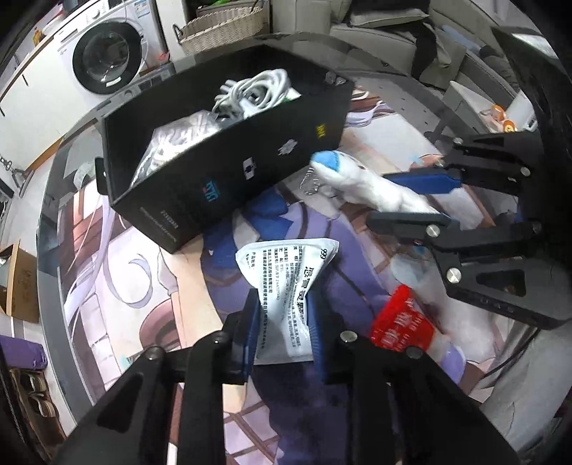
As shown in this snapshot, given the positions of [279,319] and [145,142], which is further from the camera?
[145,142]

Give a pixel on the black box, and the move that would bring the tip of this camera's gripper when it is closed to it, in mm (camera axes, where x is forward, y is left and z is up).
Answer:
(229, 172), offset (-4, 33, 74)

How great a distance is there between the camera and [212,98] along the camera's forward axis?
0.176 metres

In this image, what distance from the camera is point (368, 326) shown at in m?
0.131

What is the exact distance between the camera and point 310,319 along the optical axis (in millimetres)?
100

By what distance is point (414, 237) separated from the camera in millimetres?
107

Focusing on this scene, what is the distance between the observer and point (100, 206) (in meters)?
0.168

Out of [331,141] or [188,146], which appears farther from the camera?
[331,141]

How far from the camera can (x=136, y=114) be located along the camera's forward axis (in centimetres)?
13.6

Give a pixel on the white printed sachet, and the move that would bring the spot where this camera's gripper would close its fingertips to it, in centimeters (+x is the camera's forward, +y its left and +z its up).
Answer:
(290, 286), offset (-1.4, -0.3, 0.9)

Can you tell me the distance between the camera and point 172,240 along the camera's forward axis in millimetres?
138

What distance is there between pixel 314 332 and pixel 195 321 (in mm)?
87

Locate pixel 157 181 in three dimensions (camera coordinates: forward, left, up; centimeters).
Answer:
(9.4, 6.4, 2.8)

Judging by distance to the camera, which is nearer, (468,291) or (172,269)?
(468,291)

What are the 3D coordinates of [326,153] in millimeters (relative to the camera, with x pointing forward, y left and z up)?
(124, -25, 50)

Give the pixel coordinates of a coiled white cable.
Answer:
(257, 89)

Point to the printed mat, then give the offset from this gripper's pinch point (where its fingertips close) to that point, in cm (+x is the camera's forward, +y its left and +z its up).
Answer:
[143, 272], offset (1.3, 10.9, 0.8)

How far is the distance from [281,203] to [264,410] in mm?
149

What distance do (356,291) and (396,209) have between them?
6.1 cm

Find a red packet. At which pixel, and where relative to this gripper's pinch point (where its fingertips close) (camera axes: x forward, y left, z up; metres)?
(400, 322), offset (-0.018, -0.071, -0.016)

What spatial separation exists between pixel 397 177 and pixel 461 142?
61 millimetres

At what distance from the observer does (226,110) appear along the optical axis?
0.646ft
